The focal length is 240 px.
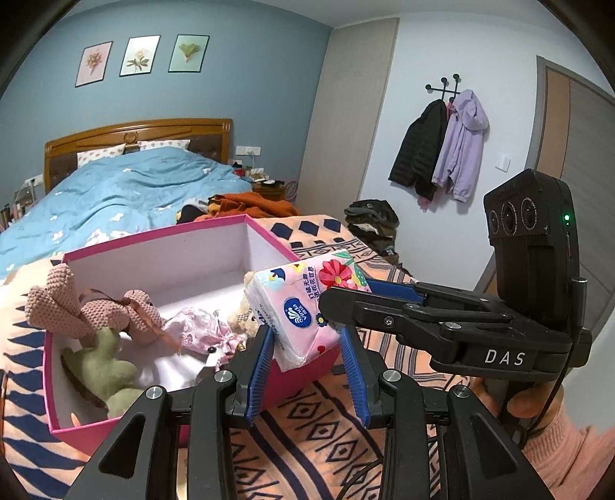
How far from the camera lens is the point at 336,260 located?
148 millimetres

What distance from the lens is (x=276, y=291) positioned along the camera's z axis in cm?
11.9

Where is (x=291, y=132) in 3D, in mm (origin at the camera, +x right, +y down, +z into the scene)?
(-177, -1404, 2100)

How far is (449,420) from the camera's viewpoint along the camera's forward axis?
0.184ft

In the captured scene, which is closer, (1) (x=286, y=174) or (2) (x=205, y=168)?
(2) (x=205, y=168)

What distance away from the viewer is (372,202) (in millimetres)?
1564

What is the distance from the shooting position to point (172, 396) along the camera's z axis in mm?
65

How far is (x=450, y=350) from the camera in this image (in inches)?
2.96

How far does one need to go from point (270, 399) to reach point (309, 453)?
0.236 feet

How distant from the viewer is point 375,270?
1.664 feet

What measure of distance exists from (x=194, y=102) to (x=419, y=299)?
2.188m

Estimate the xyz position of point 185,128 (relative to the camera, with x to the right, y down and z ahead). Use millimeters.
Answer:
(-1016, -1178, 1488)

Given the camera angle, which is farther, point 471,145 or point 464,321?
point 471,145

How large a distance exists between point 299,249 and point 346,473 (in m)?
0.425

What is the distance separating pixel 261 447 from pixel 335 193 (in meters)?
2.096

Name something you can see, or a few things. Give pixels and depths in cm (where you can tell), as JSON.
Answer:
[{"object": "green plush", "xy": [103, 369]}, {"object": "pink floral tissue pack", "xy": [295, 304], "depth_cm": 12.1}, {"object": "open pink box", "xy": [161, 239], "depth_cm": 27.7}, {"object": "pink knitted plush", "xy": [76, 304]}, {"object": "pink cloth", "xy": [199, 331], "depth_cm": 23.8}]

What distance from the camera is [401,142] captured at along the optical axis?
1424 millimetres

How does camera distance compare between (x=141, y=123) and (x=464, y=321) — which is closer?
(x=464, y=321)
